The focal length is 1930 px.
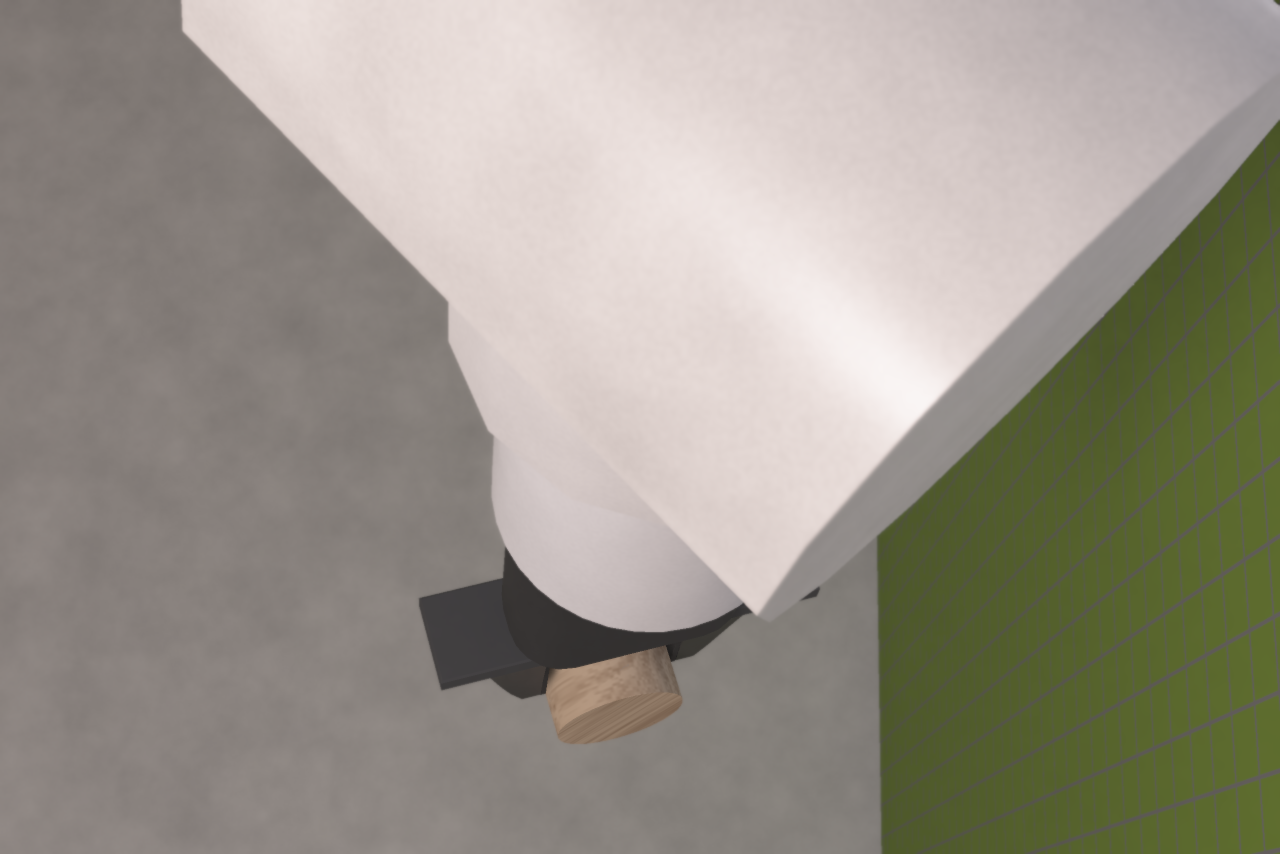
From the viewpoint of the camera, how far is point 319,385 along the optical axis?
1645 mm

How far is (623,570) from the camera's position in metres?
0.362

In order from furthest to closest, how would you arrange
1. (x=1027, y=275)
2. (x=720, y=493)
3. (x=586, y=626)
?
(x=586, y=626)
(x=720, y=493)
(x=1027, y=275)

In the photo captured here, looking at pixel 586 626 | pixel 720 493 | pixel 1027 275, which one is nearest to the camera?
pixel 1027 275

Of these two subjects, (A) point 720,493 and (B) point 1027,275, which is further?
(A) point 720,493

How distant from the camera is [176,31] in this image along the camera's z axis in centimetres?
173.6

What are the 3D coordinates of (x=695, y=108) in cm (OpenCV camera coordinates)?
(0.6, -3.7, 22.3)

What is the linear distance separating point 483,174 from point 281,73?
0.038 metres

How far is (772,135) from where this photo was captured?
0.221 m

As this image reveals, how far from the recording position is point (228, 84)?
5.652 feet

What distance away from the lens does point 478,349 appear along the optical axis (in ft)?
1.014

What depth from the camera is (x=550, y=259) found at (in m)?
0.238

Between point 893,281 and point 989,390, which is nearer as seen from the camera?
point 893,281

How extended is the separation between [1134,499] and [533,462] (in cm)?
55.0

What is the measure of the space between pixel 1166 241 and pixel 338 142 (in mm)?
126

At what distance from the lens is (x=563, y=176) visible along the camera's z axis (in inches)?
9.17

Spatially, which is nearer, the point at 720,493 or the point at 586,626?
the point at 720,493

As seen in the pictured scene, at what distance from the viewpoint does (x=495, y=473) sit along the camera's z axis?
1.258 feet

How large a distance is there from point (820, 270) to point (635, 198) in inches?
0.97

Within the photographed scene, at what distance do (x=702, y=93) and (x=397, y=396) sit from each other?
143.6 centimetres

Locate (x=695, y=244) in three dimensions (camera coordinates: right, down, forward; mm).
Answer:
(6, -21, 226)

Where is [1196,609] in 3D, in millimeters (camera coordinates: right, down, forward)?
(210, 69, 729)

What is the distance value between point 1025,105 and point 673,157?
0.040m
